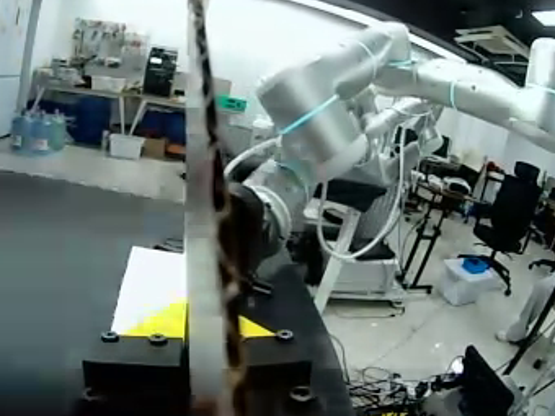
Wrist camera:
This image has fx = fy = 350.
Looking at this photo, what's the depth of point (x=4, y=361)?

about 0.213 m

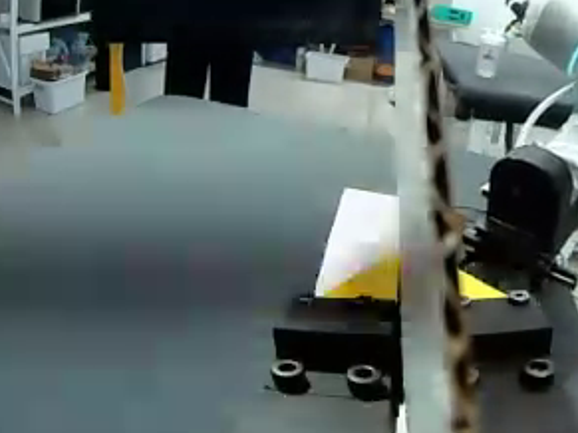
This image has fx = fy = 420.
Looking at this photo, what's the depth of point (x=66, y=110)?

about 2.644 m

